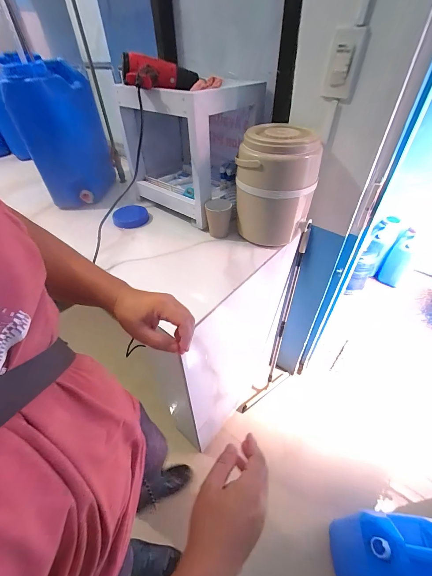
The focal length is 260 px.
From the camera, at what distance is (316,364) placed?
4.805 feet

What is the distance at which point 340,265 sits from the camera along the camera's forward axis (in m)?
0.880

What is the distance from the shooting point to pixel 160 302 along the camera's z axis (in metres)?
0.378

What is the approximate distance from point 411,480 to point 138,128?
7.106 ft

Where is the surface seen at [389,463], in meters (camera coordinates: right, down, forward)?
(0.965, 0.975, 1.424)

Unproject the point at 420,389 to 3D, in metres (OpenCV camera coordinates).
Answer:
(1.375, 0.681, 1.723)

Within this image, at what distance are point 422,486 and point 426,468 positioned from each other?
112 mm

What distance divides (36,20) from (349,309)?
2.629 meters

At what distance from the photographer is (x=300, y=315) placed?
1.091 meters

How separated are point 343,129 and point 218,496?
0.783 m

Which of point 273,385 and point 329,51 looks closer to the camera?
point 329,51

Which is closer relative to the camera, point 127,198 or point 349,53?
point 349,53

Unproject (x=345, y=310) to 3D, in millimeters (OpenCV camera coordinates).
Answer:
(952, 164, 1883)

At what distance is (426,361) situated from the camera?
5.856 feet

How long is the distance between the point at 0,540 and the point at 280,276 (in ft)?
2.869

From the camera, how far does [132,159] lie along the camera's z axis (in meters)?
0.893

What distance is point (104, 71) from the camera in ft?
3.578

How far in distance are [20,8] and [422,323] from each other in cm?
319.3

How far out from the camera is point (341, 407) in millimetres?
1465

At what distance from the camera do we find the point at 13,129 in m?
1.271

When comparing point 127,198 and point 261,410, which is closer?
point 127,198

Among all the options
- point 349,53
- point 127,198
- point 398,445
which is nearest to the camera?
point 349,53

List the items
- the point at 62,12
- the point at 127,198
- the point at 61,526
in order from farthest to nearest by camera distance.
1. the point at 62,12
2. the point at 127,198
3. the point at 61,526
